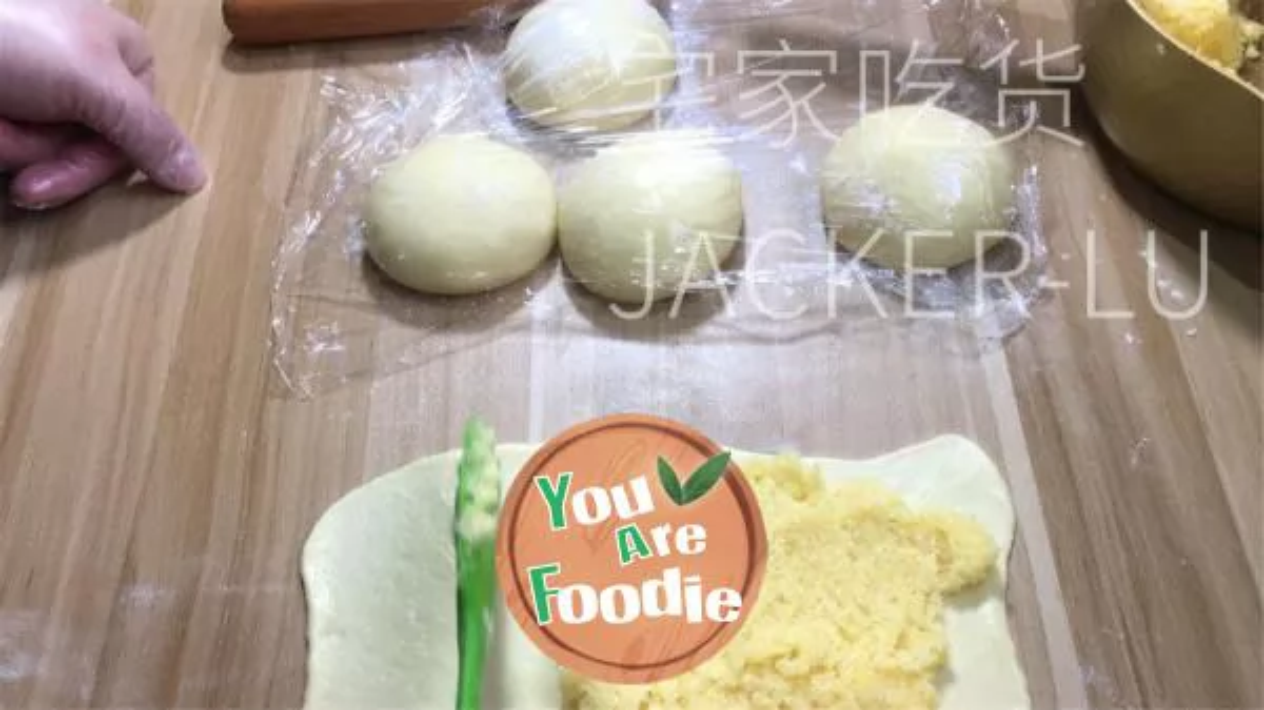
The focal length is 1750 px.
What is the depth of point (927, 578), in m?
0.55
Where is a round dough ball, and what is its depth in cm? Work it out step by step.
Pixel: (917, 186)
Edges: (822, 188), (1012, 186)
Apparent size = sqrt((1012 - 822)^2 + (188 - 186)^2) = 190 px
Physical size: about 7.0 cm
Depth = focal length * physical size / apparent size = 1750 * 7.0 / 190 = 64.5 cm
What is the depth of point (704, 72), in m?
0.70
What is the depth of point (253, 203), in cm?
68.2
